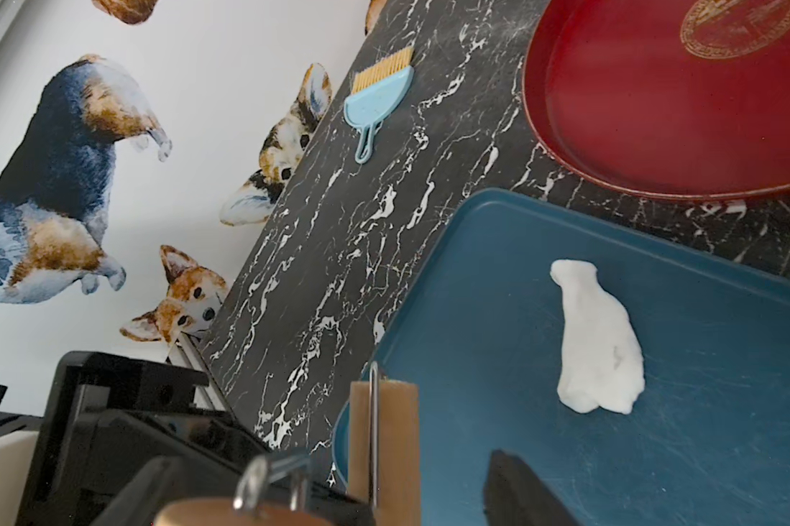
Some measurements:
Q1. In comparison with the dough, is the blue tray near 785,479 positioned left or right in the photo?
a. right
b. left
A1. a

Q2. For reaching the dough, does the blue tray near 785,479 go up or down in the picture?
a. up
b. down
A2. a

